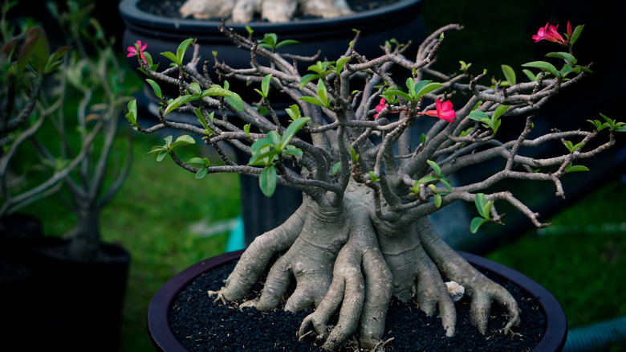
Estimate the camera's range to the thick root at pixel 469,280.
About 1.54 metres
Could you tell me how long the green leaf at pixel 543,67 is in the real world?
About 0.05 metres
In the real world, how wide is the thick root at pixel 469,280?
About 0.04 metres
